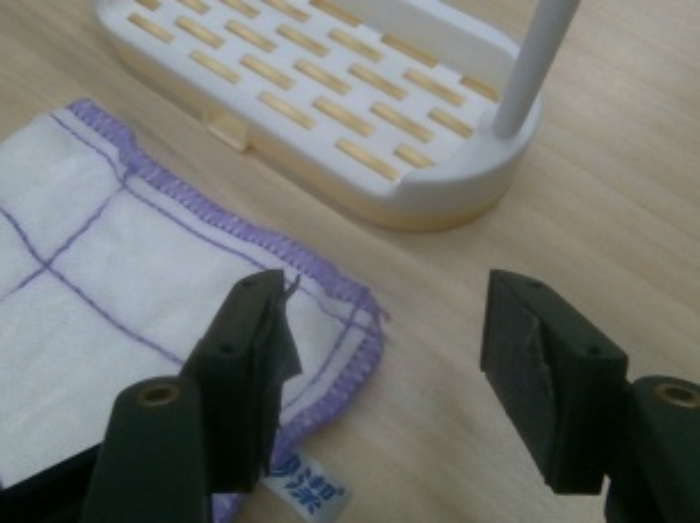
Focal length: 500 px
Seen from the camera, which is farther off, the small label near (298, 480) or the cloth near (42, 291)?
the cloth
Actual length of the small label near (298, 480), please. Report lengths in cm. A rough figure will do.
around 2 centimeters
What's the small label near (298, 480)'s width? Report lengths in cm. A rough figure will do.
around 1 centimeter
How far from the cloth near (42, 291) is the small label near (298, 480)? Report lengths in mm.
around 94 millimeters
